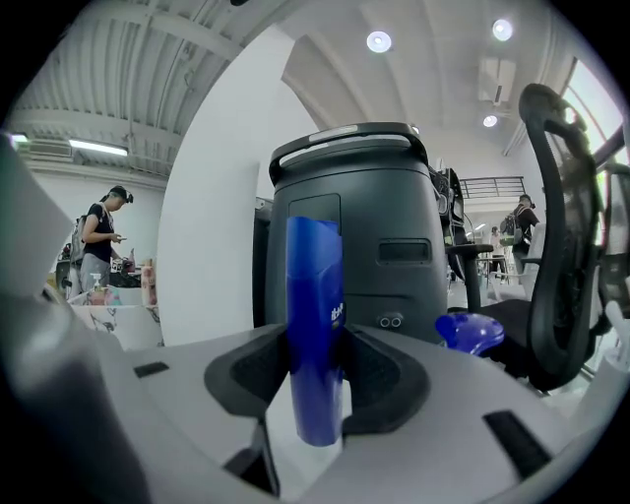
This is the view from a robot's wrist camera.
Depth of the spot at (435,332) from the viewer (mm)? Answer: Estimated at 281 millimetres.
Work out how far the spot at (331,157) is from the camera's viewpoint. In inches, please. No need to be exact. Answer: 15 inches.
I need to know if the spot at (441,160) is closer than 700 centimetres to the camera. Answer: yes
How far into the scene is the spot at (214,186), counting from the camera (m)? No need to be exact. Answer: Estimated at 0.32 metres.
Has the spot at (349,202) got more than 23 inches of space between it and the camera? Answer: no
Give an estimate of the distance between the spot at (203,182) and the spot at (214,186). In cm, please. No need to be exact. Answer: Best guess: 3 centimetres.
